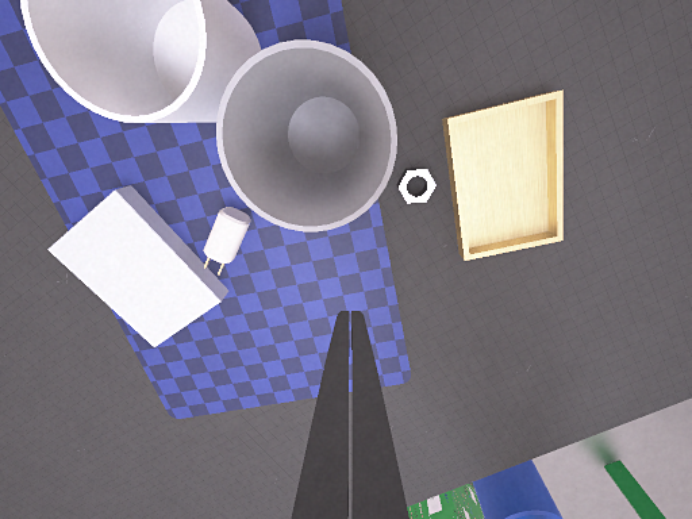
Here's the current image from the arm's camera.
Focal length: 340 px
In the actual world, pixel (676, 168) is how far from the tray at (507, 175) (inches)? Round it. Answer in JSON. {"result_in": 5}
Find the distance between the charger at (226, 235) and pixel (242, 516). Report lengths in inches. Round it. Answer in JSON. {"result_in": 16}
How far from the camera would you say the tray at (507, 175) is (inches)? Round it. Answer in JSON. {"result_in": 11}
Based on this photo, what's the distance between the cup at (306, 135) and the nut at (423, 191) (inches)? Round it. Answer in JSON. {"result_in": 4}
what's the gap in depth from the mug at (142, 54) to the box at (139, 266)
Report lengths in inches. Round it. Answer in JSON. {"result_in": 2}
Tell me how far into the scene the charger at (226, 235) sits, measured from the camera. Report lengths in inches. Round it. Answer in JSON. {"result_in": 11}
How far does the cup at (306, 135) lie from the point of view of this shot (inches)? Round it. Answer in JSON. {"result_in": 10}
